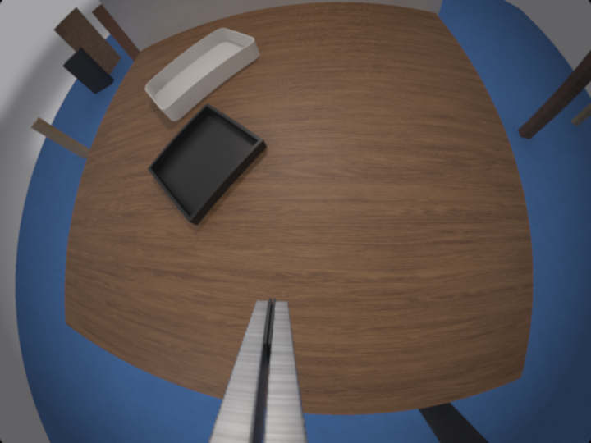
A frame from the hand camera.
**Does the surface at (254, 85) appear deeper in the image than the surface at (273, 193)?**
Yep.

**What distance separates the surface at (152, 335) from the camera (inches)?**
About 13.2 in.

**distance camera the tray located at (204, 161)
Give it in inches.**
About 15.5 in.

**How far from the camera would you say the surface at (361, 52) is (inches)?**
About 16.3 in.

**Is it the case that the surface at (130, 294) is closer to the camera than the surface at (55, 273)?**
Yep.

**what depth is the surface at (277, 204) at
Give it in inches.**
About 14.0 in.

